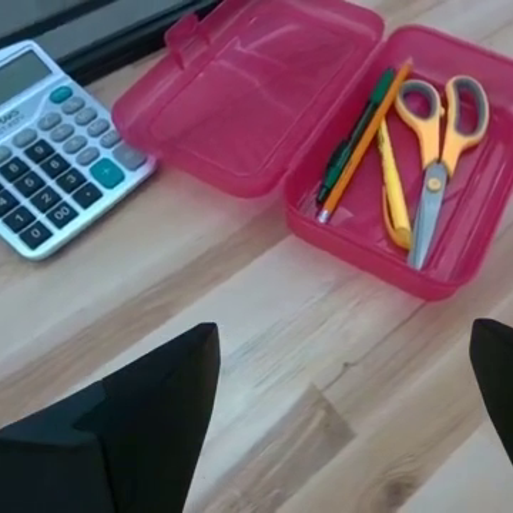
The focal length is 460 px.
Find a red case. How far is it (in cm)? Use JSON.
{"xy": [244, 107], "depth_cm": 37.3}
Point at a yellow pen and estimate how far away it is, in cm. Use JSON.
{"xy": [399, 230], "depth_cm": 31.9}
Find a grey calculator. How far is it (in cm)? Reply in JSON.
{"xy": [6, 127], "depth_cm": 33.6}
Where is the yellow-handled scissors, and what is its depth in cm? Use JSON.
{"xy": [441, 163], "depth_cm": 35.4}
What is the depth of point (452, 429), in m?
0.275
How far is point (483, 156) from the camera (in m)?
0.366
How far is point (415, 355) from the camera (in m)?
0.295
